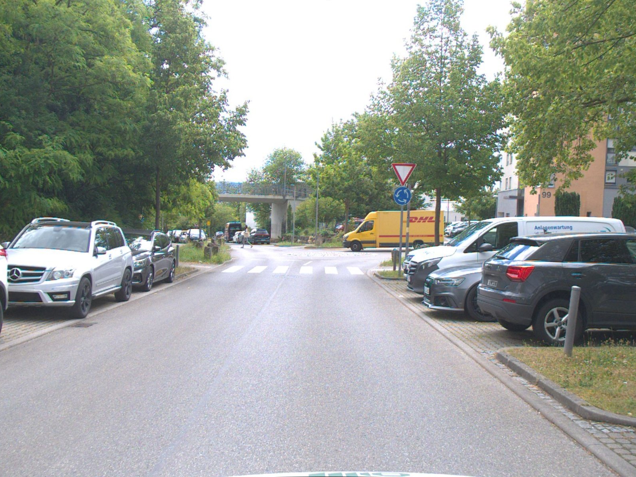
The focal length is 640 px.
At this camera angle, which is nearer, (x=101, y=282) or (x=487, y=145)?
(x=101, y=282)

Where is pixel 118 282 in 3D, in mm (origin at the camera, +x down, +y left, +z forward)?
(855, 4094, 13245)

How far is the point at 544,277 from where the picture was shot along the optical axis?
864cm

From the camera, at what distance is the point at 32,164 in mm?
16806

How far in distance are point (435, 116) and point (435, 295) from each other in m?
12.3

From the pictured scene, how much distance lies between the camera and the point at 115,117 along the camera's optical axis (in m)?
24.2

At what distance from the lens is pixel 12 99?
58.1ft

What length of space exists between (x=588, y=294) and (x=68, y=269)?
8.22 m

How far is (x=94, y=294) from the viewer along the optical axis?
1165 cm

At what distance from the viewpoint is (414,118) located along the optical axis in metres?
21.8

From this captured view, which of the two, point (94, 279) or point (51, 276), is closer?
point (51, 276)

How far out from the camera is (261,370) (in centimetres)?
735

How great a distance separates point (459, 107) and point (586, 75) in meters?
13.1

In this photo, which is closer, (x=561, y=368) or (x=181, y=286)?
(x=561, y=368)

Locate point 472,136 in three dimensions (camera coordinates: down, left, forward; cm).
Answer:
(-317, -503, 2090)

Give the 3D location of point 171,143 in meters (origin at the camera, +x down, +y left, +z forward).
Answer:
(-2.85, 4.59, 20.21)

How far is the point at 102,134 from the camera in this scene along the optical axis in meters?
21.2

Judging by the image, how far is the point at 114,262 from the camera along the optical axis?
505 inches

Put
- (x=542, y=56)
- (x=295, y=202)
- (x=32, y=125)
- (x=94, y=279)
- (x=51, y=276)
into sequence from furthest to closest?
(x=295, y=202)
(x=32, y=125)
(x=94, y=279)
(x=51, y=276)
(x=542, y=56)

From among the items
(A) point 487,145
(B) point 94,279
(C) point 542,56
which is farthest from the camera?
(A) point 487,145

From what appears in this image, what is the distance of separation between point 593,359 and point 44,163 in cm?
1450

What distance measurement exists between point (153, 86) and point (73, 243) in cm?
912

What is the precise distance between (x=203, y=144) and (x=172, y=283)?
4.32 metres
